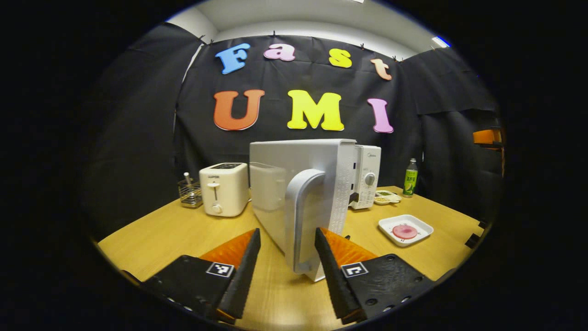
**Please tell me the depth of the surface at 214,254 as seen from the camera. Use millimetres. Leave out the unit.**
78

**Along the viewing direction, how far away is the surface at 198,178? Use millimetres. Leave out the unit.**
788

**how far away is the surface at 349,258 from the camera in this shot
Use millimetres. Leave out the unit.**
79

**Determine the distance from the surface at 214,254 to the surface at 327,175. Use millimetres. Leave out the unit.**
121

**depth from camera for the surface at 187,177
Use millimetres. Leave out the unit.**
392

